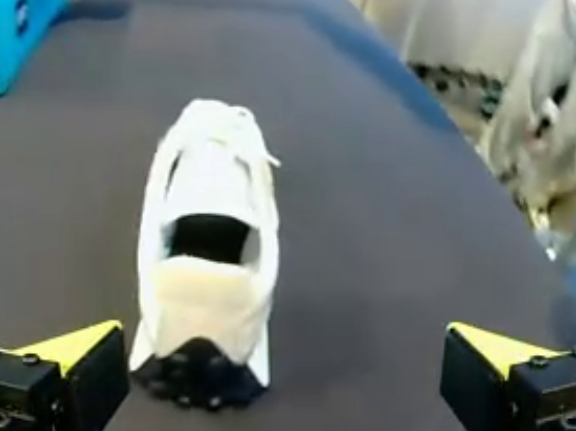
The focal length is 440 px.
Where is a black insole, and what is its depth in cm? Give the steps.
Position in the image: (214, 237)
Endpoints: (171, 232), (246, 242)
Span in pixels = √((246 − 171)² + (242 − 232)²) = 76 px
Real span ≈ 5.0 cm
Depth = focal length × real span ÷ span in pixels = 440 × 5.0 ÷ 76 = 28.9 cm
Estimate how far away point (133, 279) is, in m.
0.328
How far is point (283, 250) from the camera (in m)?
0.386
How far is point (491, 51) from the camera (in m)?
2.579
